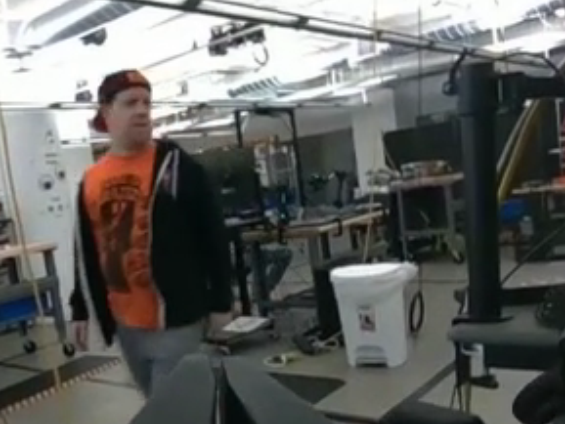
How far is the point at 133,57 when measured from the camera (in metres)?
5.450

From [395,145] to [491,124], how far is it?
4.726 meters

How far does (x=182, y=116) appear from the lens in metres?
5.588

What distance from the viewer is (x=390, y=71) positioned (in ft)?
18.701

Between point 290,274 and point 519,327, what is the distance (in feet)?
14.772

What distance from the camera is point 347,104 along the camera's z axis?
5.733 m

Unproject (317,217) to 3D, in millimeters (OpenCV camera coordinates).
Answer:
(261, 56, 5356)

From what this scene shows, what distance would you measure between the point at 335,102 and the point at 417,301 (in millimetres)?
1976

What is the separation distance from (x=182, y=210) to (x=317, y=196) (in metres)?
3.724

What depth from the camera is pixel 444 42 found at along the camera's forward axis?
18.482 ft

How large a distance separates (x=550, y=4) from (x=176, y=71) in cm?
300.1

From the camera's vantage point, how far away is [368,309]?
3.930 m

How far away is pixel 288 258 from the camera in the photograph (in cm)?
544.5

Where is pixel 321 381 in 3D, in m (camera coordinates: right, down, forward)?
(0.220, 1.003, 3.768)

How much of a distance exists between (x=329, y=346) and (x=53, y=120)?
3.154 metres

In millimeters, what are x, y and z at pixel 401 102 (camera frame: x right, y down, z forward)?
(964, -910, 5750)

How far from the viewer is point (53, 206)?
546.8 cm

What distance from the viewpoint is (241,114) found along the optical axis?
5.597m
